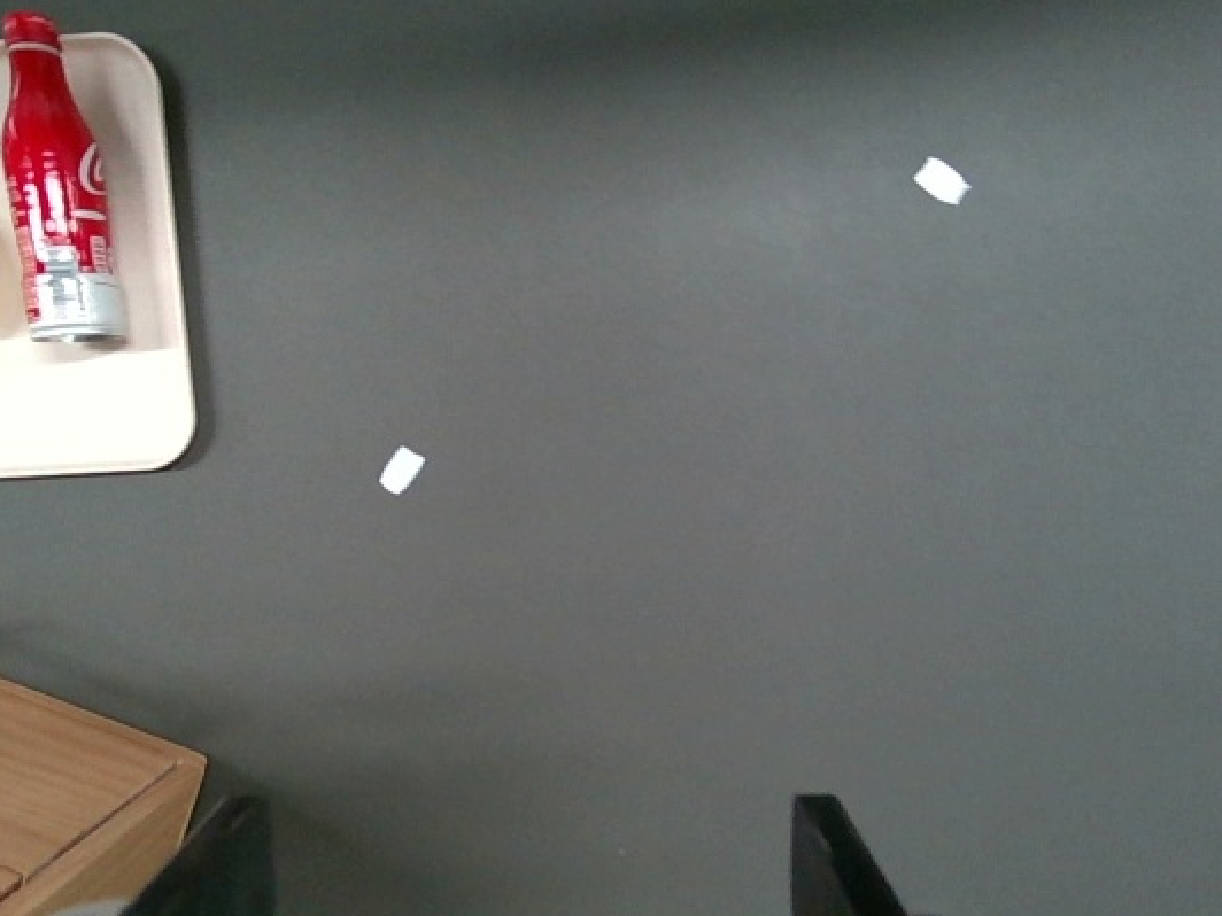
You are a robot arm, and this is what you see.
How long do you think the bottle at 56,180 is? about 18.9 cm
